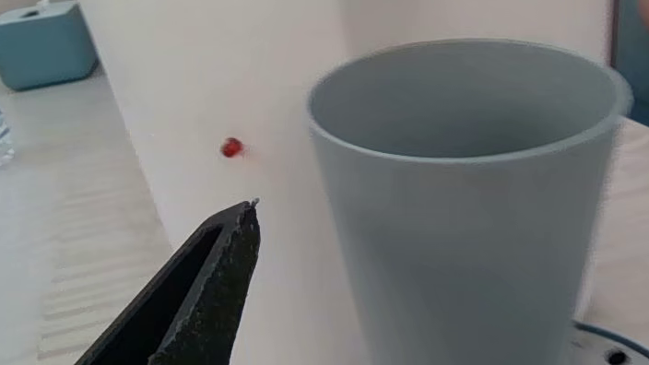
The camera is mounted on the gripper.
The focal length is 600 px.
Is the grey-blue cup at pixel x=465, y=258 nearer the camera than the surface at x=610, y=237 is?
Yep.
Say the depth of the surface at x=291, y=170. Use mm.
199 millimetres.
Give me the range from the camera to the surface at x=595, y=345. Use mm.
208 millimetres.
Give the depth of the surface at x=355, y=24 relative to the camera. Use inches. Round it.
7 inches.
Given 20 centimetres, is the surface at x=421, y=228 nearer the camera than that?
Yep.
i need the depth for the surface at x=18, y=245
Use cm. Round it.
48 centimetres.
